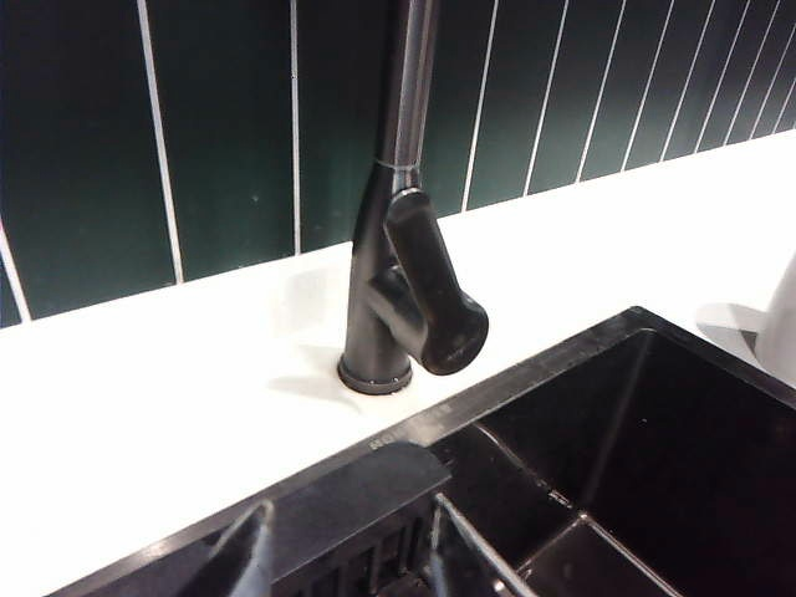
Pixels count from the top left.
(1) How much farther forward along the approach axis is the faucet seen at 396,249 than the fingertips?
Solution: about 15.4 centimeters
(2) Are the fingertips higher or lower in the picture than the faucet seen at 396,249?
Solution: lower
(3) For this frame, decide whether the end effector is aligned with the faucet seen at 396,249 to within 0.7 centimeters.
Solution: no
